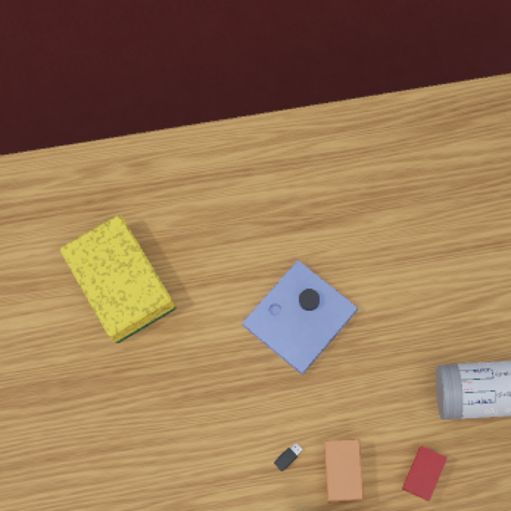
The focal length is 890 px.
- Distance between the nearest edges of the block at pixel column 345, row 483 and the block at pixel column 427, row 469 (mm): 32
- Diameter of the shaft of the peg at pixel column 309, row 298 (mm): 18
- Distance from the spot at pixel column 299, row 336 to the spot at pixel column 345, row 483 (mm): 127
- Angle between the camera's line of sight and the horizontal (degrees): 71
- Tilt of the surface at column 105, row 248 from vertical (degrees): 90
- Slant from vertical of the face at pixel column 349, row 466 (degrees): 90
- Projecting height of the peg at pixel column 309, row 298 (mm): 7
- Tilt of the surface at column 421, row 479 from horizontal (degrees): 0
